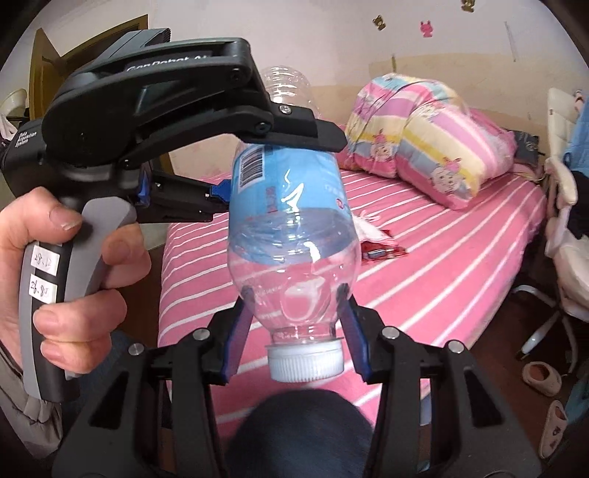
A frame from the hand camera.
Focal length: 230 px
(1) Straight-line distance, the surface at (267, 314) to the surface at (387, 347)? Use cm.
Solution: 4.8 cm
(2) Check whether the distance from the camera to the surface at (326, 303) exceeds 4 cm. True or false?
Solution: True
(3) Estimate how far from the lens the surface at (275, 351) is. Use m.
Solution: 0.084 m
